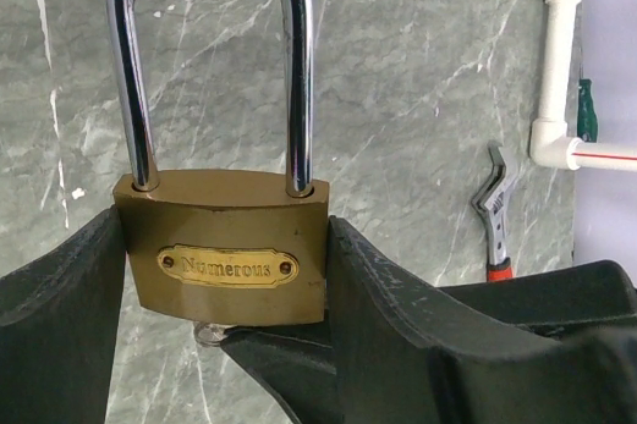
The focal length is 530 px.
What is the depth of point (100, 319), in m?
0.112
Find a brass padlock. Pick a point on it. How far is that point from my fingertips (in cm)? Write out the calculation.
Where the fingertips would meet: at (231, 225), depth ≈ 14.9 cm
Brass padlock: at (223, 226), depth ≈ 13.4 cm
Ahead = object depth − fingertip depth = 13.4 − 14.9 = -1.5 cm
Right of the fingertips ≈ -0.1 cm
Down from the fingertips ≈ -0.1 cm
Straight-line distance = √(ahead² + right² + down²) = √((-1.5)² + (-0.1)² + (-0.1)²) = 1.5 cm
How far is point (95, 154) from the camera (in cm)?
32.2
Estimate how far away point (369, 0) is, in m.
0.429
